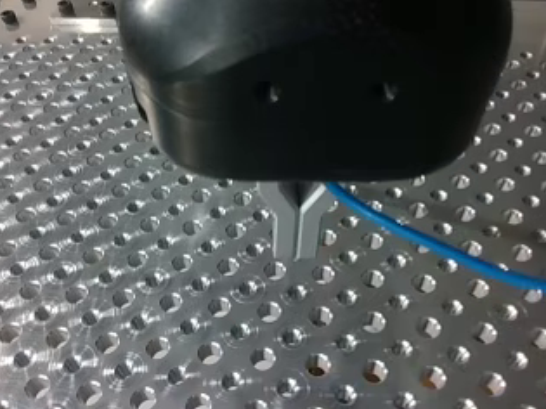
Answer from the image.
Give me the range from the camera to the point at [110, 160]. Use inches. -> around 10.6 inches
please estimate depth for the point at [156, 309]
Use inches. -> around 8.3 inches
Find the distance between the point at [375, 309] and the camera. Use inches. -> around 8.2 inches
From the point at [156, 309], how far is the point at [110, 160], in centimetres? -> around 9.6 centimetres
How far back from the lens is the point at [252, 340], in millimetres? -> around 200 millimetres
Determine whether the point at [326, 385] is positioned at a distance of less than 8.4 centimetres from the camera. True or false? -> false
